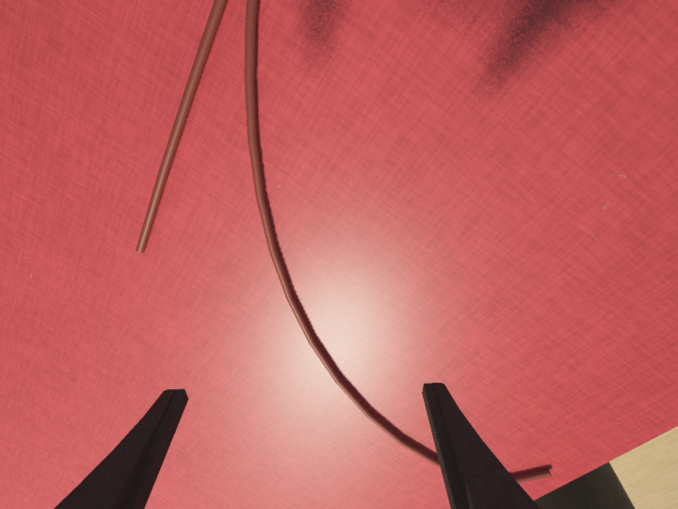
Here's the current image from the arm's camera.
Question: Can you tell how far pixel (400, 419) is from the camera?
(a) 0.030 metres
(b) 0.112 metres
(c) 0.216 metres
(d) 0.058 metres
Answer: c

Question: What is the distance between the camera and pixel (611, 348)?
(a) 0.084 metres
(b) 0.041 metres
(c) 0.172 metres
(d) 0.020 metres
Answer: c

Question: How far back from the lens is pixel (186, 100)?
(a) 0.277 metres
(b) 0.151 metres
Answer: b

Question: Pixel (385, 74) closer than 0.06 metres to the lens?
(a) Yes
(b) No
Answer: b

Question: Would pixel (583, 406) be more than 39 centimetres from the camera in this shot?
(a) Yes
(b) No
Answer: b

